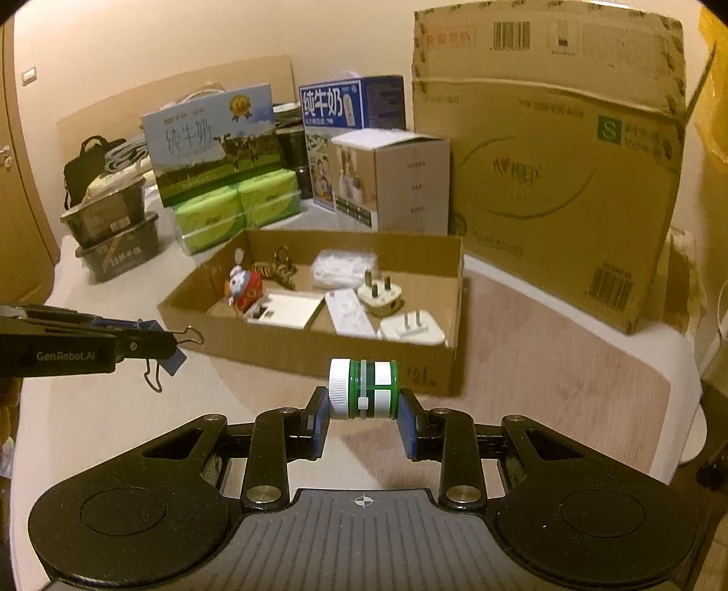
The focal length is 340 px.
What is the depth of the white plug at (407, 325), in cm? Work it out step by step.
Actual size: about 6.4 cm
Endpoints: (381, 322), (441, 329)
Size in pixels = sqrt((441 - 381)^2 + (329 - 322)^2) = 60 px
Depth = focal length * actual size / size in pixels = 340 * 6.4 / 60 = 36.3 cm
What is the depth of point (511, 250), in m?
0.449
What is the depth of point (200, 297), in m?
0.425
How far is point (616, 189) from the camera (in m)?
0.281
